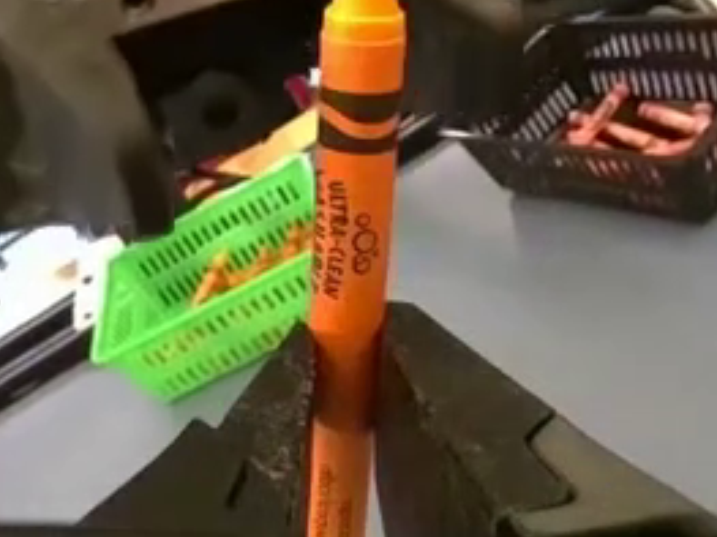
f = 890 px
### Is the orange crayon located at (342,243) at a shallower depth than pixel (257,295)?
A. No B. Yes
B

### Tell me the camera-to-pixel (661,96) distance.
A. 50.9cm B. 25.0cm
A

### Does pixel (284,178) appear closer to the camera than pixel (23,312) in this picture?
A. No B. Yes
B

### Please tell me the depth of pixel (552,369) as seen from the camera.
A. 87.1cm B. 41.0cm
B

